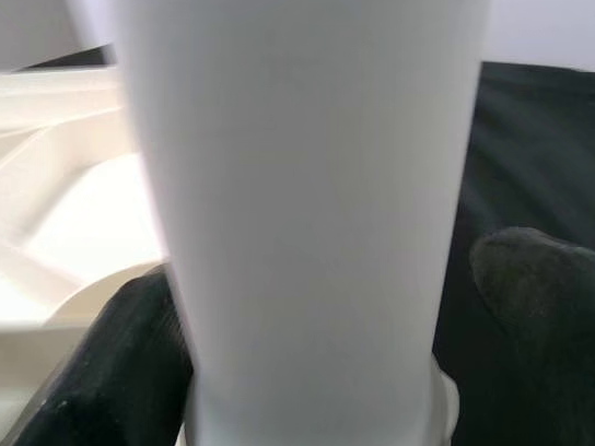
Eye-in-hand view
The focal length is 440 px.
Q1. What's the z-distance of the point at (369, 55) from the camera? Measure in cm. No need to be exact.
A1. 5 centimeters.

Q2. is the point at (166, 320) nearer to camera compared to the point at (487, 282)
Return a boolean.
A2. True

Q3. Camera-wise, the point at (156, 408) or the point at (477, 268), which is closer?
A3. The point at (156, 408).

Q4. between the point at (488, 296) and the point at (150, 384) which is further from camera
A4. The point at (488, 296).

